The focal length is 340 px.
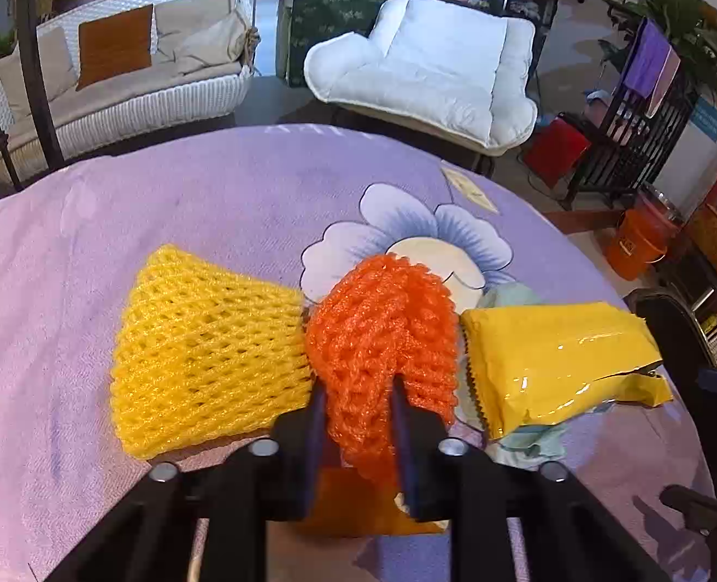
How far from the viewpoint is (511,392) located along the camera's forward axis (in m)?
0.134

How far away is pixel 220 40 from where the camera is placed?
2.827 feet

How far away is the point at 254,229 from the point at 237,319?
0.230 ft

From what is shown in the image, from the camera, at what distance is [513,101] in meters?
0.847

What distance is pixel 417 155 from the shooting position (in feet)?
0.850

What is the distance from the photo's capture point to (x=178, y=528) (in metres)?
0.052

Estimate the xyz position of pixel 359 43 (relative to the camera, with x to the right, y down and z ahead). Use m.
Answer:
(0.002, -0.904, 0.981)

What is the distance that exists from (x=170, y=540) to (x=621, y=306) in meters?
0.301

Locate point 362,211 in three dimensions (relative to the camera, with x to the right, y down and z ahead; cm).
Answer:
(0.3, -5.0, 20.8)

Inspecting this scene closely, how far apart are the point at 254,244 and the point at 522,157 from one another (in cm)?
176.7

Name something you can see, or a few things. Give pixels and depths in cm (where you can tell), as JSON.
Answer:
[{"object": "yellow foam net", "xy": [205, 358]}, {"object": "yellow wrapper", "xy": [554, 362], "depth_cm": 13.8}, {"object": "orange foam net", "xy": [385, 330]}]

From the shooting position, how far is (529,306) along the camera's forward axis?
16.0 centimetres

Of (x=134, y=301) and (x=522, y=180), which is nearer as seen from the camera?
(x=134, y=301)

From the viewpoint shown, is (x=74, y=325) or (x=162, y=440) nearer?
(x=162, y=440)

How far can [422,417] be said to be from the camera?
92 millimetres

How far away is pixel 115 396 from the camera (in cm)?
10.5

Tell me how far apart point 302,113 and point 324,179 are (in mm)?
1473

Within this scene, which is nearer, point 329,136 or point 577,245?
point 329,136
